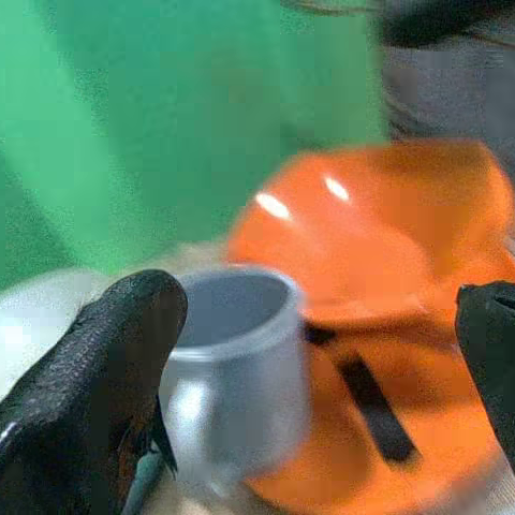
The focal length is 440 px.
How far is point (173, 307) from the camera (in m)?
0.095
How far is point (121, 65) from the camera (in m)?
0.349
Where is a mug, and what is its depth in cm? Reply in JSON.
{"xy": [237, 365], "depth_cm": 18.5}
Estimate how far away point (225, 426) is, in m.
0.194
